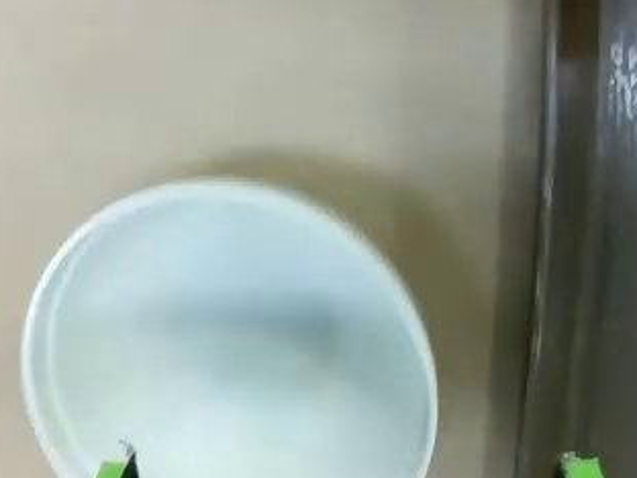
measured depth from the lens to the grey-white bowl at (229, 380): 0.237 m
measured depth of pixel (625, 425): 0.216 m
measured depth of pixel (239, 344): 0.233 m
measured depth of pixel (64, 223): 0.234 m
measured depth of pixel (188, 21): 0.210 m
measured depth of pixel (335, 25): 0.203 m
